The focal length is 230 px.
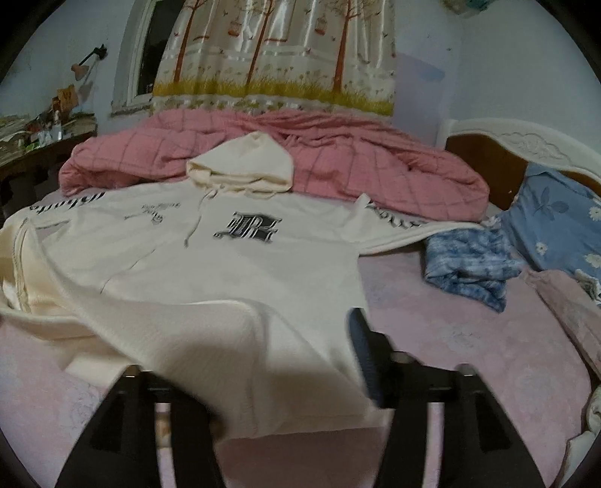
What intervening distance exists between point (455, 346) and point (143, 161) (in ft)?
2.77

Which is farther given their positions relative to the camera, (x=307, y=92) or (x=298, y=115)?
(x=307, y=92)

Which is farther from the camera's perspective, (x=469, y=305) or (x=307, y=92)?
(x=307, y=92)

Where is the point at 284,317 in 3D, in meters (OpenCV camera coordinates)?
(-0.016, 0.070, 0.241)

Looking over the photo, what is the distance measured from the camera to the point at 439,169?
70.9 cm

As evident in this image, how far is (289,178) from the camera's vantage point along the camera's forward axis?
576 millimetres

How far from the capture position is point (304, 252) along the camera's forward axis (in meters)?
0.37

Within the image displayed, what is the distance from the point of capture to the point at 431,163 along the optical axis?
28.29 inches

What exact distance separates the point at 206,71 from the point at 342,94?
74.7 cm

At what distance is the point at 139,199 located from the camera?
0.48m

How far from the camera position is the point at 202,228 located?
41.2 centimetres

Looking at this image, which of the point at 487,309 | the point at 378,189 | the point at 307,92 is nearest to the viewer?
the point at 487,309

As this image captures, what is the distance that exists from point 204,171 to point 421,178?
0.68 meters

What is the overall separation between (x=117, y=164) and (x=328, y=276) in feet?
2.29

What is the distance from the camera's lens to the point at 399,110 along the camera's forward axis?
43.85 inches

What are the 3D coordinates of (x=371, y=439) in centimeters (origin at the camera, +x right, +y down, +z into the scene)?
(5.8, 15.1, 13.6)

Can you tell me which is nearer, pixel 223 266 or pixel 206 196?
pixel 223 266

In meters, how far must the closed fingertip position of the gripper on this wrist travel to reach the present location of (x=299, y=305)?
0.13

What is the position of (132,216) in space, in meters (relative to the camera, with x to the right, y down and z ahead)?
(-0.361, -0.078, 0.401)

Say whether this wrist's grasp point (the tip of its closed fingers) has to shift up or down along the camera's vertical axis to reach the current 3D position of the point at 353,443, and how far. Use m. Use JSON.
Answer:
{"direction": "down", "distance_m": 0.114}

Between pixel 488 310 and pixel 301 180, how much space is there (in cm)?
55.2

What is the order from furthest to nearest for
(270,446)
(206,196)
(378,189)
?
(378,189) → (206,196) → (270,446)

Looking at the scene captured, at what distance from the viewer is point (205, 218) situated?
0.45 metres

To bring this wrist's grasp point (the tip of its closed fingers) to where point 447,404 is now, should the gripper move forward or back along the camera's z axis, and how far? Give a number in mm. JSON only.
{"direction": "back", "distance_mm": 71}

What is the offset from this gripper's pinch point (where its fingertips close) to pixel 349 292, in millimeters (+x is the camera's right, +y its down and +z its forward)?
(63, 14, 156)

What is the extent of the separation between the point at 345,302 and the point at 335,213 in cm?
29.6

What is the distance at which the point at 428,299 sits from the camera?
0.31 meters
